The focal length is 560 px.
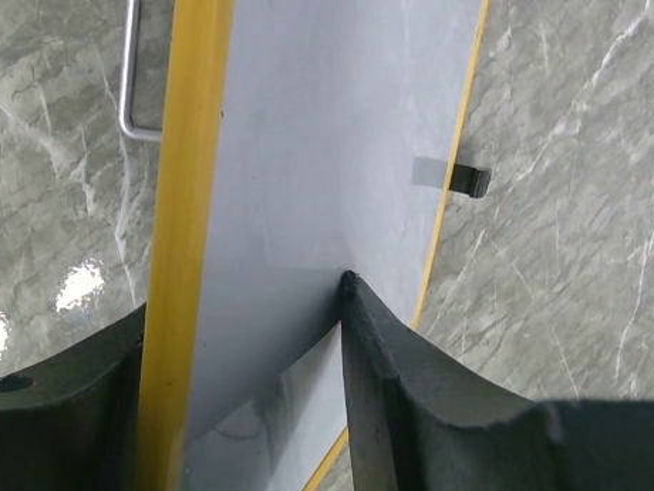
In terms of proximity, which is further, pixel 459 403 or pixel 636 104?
pixel 636 104

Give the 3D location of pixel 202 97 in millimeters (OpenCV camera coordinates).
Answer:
(-16, -19, 71)

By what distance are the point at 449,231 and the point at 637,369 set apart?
0.23m

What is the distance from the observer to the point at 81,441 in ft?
0.21

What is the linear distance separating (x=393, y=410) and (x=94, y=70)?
0.18m

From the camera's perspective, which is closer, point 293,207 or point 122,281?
point 293,207

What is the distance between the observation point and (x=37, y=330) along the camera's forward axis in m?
0.22

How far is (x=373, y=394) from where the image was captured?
76mm

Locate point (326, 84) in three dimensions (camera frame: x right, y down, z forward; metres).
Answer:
(0.000, -0.030, 0.102)

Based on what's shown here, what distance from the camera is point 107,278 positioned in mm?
226

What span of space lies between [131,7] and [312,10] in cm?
13.6

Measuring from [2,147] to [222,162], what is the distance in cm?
15.6

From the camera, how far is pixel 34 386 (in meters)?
0.07

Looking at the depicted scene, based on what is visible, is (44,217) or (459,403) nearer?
(459,403)

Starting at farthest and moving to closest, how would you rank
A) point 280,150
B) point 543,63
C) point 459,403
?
point 543,63 → point 280,150 → point 459,403

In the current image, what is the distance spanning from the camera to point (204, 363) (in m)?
0.09

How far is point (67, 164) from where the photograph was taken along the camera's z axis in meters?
0.20

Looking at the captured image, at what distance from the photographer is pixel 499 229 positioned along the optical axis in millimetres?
319

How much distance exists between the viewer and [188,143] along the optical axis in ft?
0.24

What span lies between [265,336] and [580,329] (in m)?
0.33

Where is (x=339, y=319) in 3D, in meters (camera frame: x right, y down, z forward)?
(0.003, 0.019, 0.147)

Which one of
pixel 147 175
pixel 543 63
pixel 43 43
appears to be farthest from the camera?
pixel 543 63

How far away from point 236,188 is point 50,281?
16.5 cm
